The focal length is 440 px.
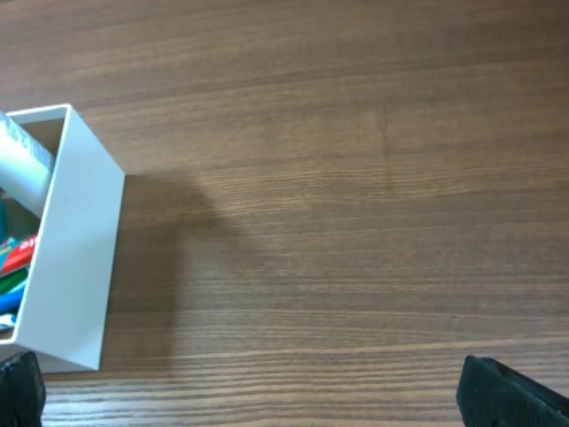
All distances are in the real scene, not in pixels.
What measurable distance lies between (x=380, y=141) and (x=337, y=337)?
18.3cm

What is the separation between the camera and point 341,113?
1.392ft

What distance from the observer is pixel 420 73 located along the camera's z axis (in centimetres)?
43.6

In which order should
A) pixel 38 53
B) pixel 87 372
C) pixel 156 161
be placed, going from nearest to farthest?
pixel 87 372
pixel 156 161
pixel 38 53

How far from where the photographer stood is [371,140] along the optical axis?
40.5cm

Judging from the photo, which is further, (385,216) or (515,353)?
(385,216)

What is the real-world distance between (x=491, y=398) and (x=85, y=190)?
32.5cm

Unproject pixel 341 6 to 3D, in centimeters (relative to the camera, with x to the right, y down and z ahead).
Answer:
(6.4, -23.5, 49.6)

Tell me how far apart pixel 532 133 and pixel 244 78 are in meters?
0.278

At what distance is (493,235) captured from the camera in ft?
1.143

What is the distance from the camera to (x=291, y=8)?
0.505m

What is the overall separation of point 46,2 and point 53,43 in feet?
0.310

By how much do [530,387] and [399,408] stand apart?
24.5 cm

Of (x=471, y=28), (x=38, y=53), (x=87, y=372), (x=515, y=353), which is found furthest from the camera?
(x=38, y=53)

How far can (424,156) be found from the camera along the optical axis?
39.0 centimetres

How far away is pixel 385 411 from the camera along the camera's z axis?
0.978ft

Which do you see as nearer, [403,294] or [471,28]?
[403,294]

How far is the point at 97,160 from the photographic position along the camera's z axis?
1.190 feet

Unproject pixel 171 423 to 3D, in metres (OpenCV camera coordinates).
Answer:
(-0.082, 0.152, 0.309)

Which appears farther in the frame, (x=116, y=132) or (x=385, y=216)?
(x=116, y=132)

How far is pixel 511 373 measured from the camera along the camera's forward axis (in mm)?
83

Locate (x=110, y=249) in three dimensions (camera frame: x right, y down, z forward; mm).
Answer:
(-153, 31, 374)

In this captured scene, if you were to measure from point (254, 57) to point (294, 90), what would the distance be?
70 mm
